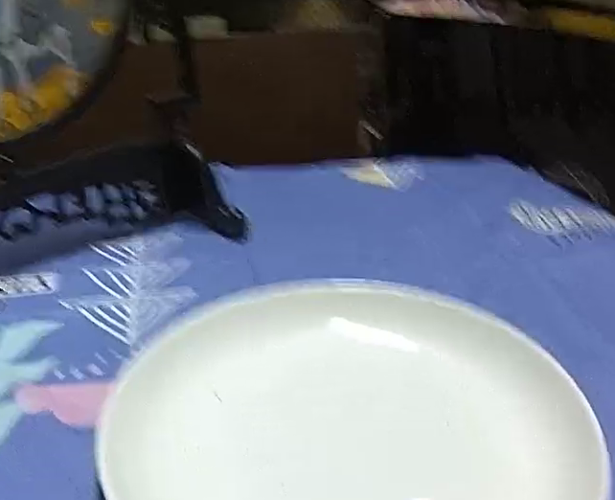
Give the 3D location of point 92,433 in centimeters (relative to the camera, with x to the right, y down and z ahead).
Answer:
(-11.8, 10.2, 30.1)

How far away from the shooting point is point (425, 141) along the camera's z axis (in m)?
1.275

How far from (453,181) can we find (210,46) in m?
0.702

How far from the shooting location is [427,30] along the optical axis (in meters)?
1.189

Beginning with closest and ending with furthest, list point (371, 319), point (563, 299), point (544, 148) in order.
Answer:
point (371, 319) → point (563, 299) → point (544, 148)

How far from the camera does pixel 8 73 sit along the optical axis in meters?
0.434

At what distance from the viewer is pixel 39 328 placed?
1.327 feet

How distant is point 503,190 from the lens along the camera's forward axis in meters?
0.684

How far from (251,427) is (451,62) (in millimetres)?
1101

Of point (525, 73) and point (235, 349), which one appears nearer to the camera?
point (235, 349)

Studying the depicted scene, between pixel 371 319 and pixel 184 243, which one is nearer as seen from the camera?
pixel 371 319

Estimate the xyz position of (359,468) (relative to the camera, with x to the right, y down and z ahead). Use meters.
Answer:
(0.030, 0.107, 0.282)

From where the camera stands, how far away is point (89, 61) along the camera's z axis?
48.2cm

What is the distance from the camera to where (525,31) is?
47.96 inches

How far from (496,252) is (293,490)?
334 millimetres

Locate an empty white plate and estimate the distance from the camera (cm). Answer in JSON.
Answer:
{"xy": [351, 455], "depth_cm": 29.0}

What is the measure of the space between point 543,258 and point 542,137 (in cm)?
89.8

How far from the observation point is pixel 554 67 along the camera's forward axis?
4.109 ft
